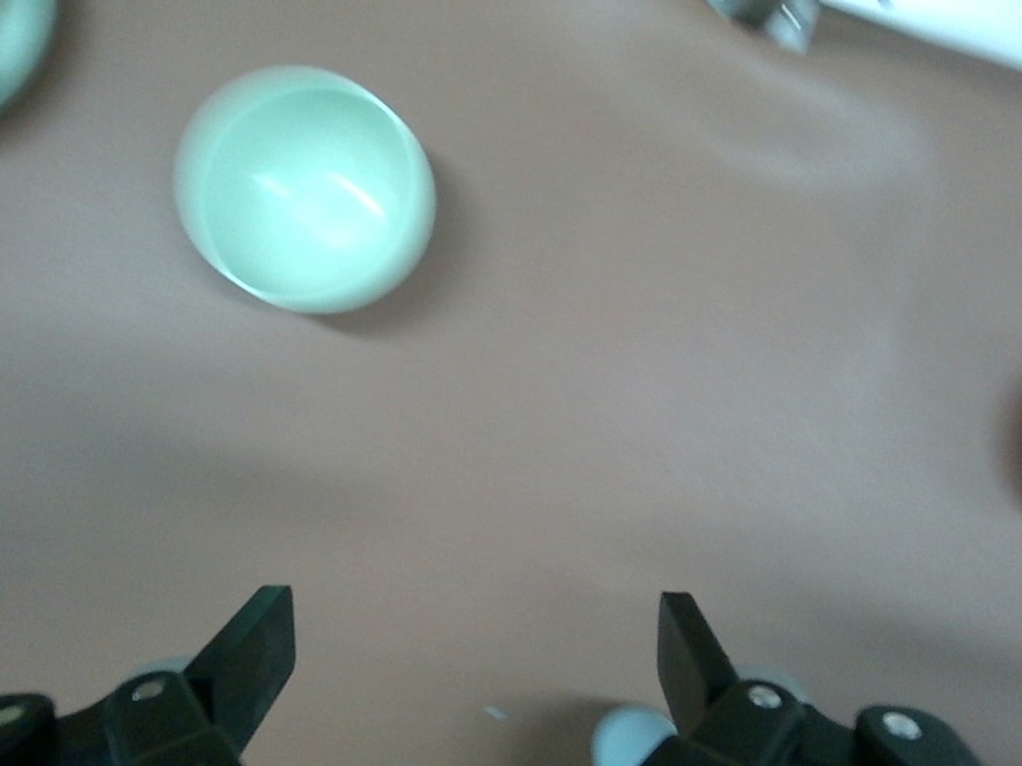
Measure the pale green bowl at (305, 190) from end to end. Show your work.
Real size ≈ 13.5 cm
Opposite edges: (241, 286), (369, 93)
Size in the image = √((369 − 241)² + (286 − 93)²) = 232 px
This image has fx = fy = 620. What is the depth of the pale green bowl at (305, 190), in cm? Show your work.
Distance = focal length × real size / size in the image = 620 × 13.5 / 232 = 36.1 cm
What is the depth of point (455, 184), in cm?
41.2
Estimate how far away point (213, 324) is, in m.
0.40
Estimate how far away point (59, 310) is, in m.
0.39
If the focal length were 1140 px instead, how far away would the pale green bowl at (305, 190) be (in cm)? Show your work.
Distance = focal length × real size / size in the image = 1140 × 13.5 / 232 = 66.3 cm
